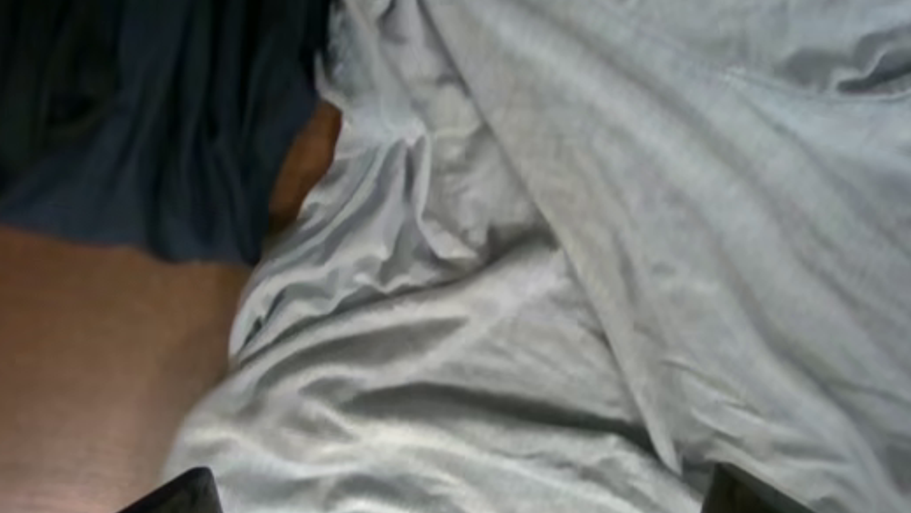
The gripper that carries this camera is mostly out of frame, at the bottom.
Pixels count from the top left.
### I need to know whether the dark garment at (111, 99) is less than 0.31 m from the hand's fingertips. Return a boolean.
true

